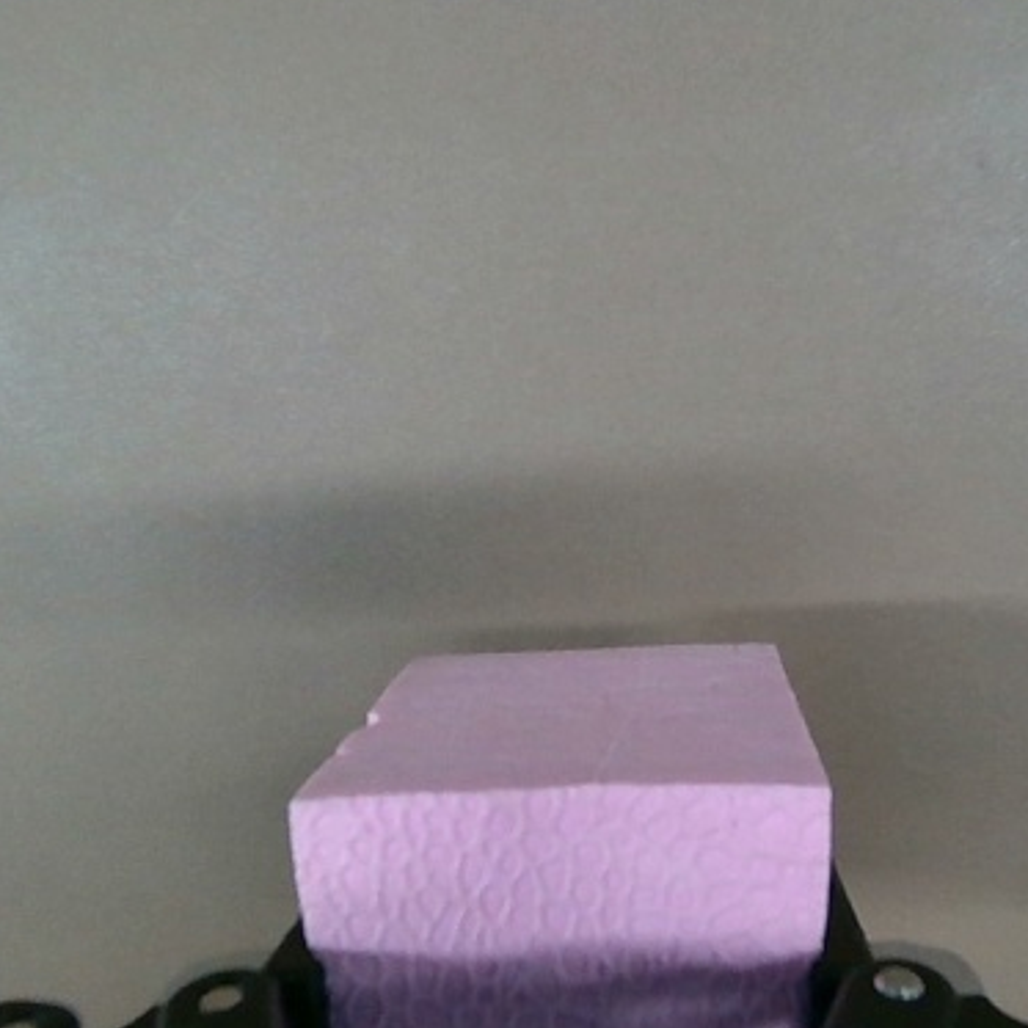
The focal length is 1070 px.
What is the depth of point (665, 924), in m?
0.113
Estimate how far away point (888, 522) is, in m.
0.229
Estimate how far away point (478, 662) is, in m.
0.169
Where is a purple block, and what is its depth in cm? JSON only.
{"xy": [563, 852], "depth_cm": 11.2}
